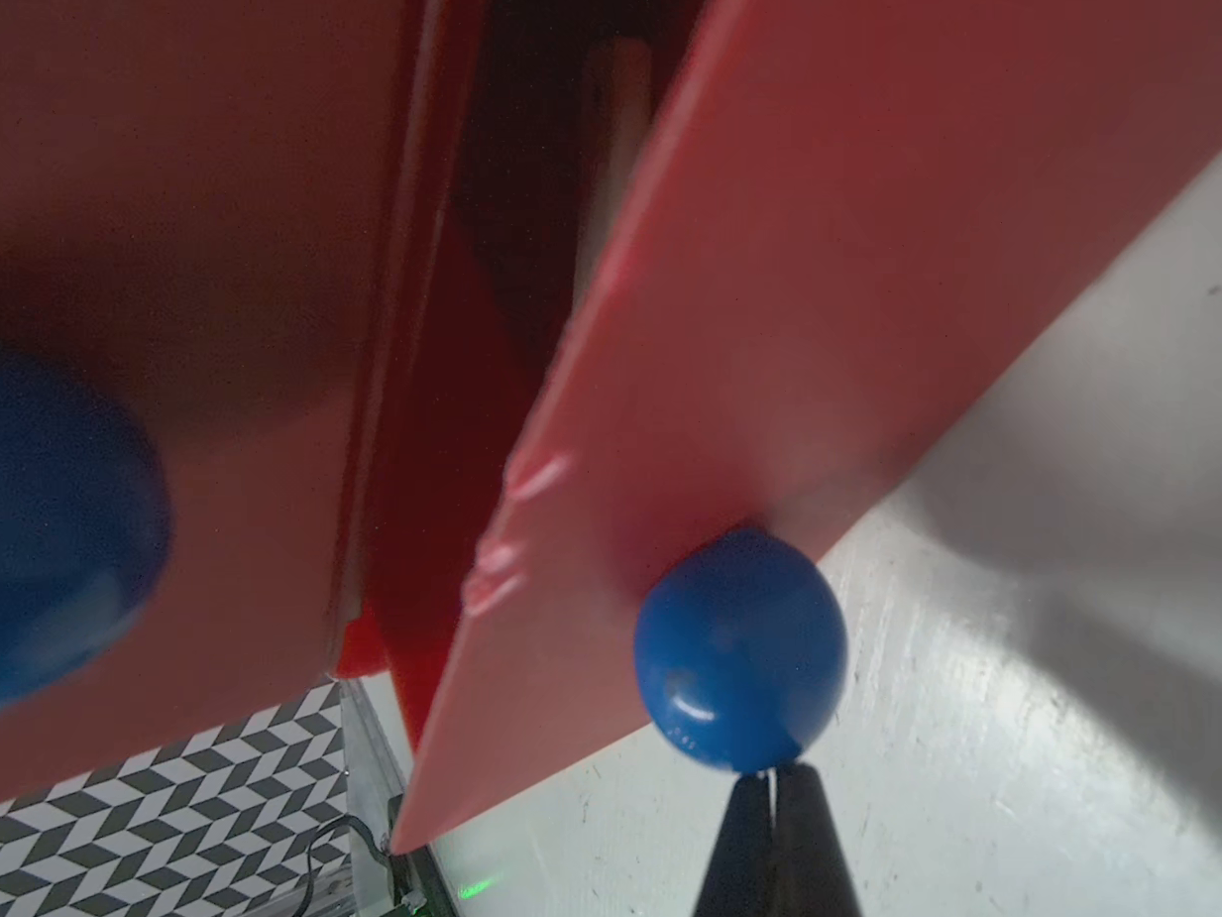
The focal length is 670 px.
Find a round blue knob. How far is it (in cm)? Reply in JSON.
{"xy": [740, 654], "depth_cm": 8.3}
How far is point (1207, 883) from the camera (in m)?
0.09
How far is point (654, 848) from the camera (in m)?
0.19
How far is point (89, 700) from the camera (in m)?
0.11
